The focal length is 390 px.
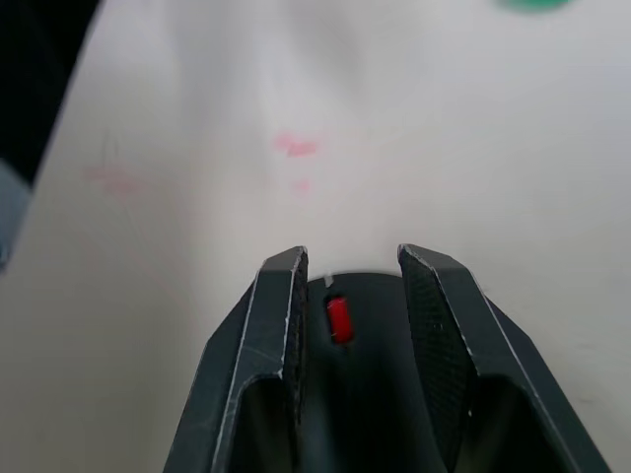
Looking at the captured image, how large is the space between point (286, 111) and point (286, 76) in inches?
1.02

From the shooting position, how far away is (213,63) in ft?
0.683

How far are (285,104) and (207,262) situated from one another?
8.8 cm

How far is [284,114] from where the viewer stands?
0.182 meters

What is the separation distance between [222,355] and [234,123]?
14.4 cm

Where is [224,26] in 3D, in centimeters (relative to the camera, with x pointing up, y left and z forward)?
(12.5, 5.3, 22.5)

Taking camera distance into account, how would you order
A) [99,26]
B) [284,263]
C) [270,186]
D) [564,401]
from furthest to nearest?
1. [99,26]
2. [270,186]
3. [284,263]
4. [564,401]

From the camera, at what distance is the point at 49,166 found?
0.186 metres

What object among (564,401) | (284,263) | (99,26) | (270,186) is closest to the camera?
(564,401)

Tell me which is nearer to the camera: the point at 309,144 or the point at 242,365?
the point at 242,365

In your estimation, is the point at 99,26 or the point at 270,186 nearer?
the point at 270,186

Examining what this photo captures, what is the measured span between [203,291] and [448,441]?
9.9cm

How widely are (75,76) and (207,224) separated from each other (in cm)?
14.8

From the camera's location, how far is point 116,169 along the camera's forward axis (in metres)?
0.178

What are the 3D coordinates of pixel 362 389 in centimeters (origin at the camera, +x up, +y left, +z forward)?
(-4.0, -1.3, 10.0)

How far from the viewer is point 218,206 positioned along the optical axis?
16.0 centimetres

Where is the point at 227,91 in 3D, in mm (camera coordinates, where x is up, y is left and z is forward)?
(74, 44, 195)

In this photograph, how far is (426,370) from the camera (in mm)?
77

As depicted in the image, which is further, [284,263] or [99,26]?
[99,26]

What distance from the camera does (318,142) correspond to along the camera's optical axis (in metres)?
0.171

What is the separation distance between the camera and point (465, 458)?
0.064 metres

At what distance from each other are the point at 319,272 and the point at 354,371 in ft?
0.138

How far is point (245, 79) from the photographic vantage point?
0.651 ft
